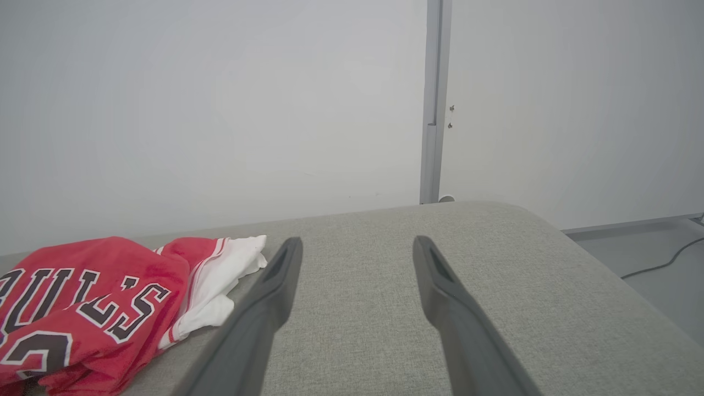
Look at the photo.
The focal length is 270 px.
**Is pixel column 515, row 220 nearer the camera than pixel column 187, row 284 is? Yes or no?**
No.

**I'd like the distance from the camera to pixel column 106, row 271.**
Roughly 25.7 centimetres.

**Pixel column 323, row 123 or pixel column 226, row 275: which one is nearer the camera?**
Pixel column 226, row 275.

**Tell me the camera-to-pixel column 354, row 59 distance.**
Roughly 51.6 centimetres.

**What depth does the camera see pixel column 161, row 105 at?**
Roughly 49.9 centimetres.

